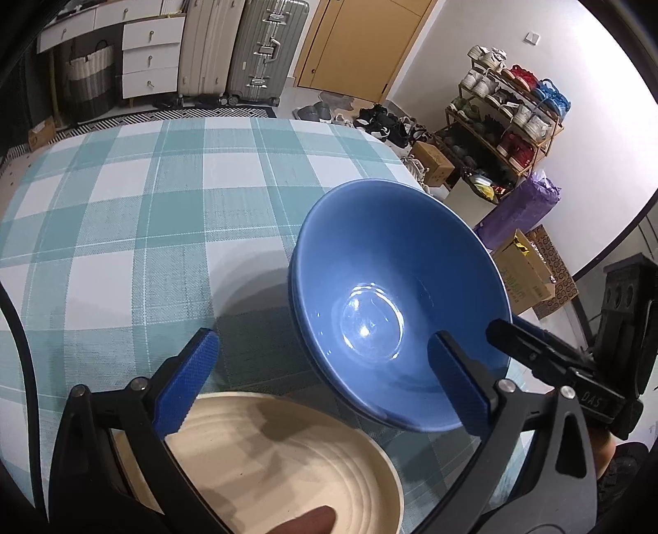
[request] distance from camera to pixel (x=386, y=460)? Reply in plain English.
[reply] From the viewpoint of this photo, pixel (x=386, y=460) is 5.5 in away.
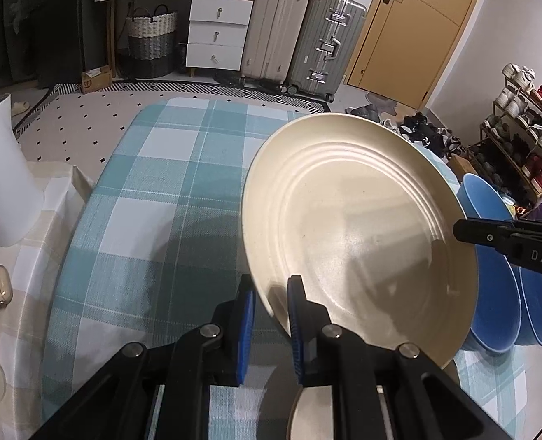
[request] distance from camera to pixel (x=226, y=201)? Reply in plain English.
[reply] From the viewpoint of this photo, pixel (x=226, y=201) is 13.4 in away.
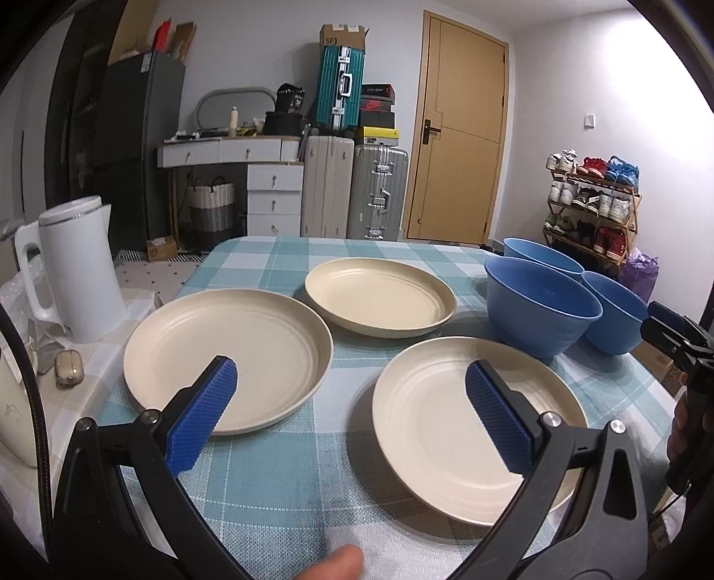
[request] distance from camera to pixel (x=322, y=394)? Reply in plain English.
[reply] From the viewpoint of this photo, pixel (x=322, y=394) is 9.9 in away.
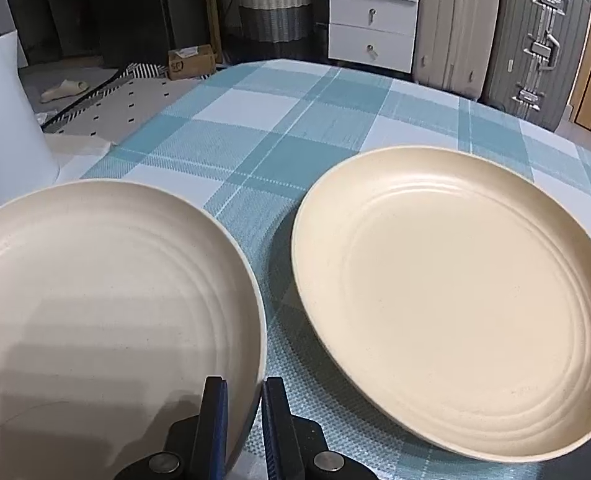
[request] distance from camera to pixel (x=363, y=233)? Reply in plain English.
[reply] From the viewpoint of this photo, pixel (x=363, y=233) is 8.7 in away.
